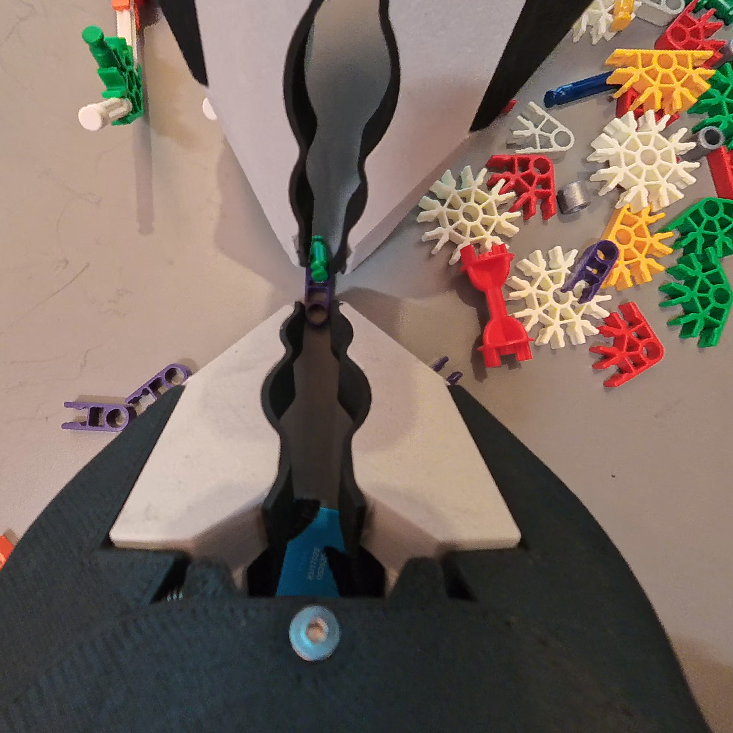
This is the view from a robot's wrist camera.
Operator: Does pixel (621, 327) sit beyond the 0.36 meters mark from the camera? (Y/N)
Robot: N
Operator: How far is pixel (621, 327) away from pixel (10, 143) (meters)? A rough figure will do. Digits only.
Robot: 0.24
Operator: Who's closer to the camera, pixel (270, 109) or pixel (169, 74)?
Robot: pixel (270, 109)
